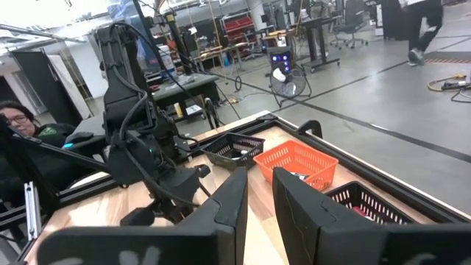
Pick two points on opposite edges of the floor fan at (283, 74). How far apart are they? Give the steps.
True size ≈ 50.7 cm
Endpoints: (270, 80), (301, 67)
Size in pixels = √((301 - 270)² + (80 - 67)²) = 34 px
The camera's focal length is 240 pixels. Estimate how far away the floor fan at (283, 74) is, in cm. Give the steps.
Depth = focal length · true size / size in pixels = 240 · 50.7 / 34 = 357.9 cm
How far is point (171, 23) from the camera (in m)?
1.474
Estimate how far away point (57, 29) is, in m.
4.011
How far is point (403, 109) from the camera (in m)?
2.516
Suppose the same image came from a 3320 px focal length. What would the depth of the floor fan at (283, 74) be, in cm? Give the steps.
Depth = focal length · true size / size in pixels = 3320 · 50.7 / 34 = 4950.7 cm
